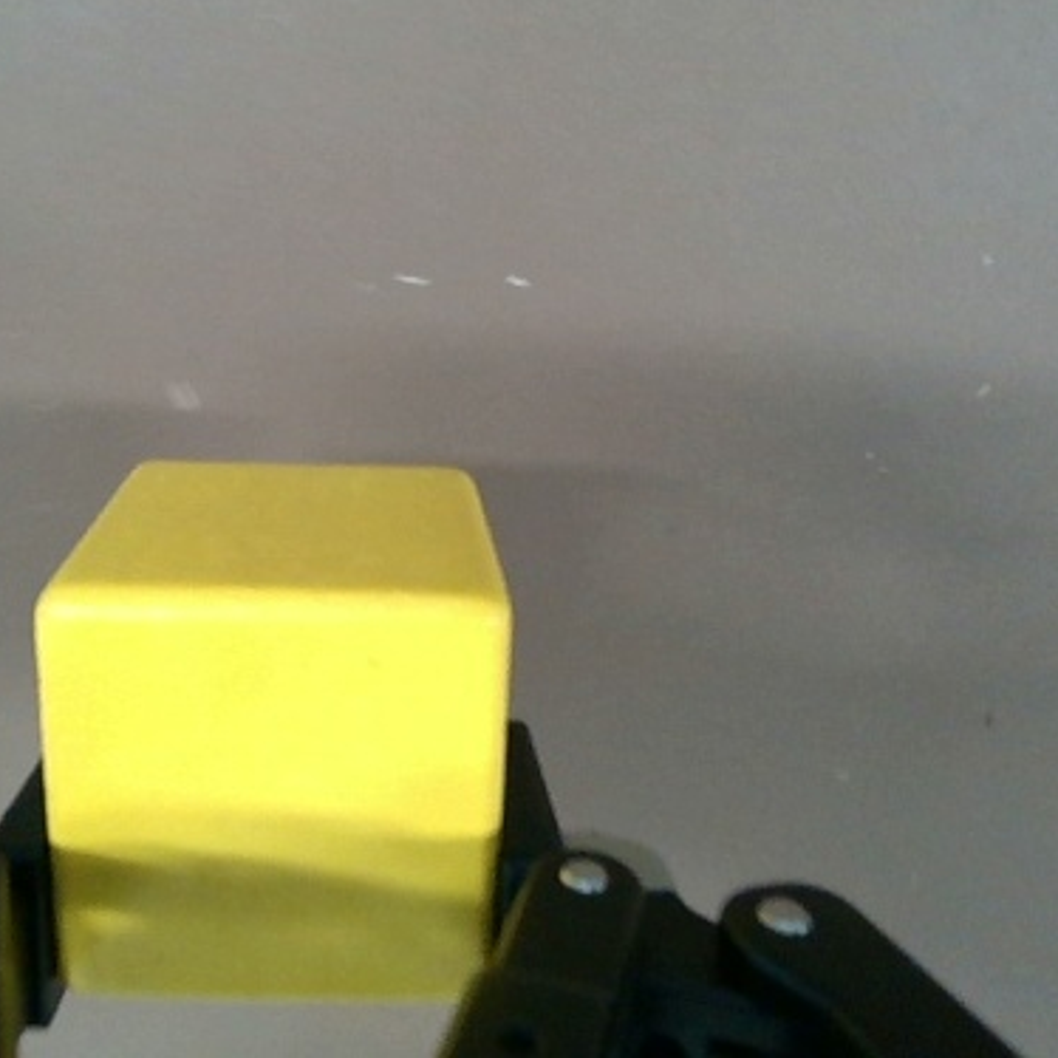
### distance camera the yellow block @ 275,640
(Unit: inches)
about 4.5 inches

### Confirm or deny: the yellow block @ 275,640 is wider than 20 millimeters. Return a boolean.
true

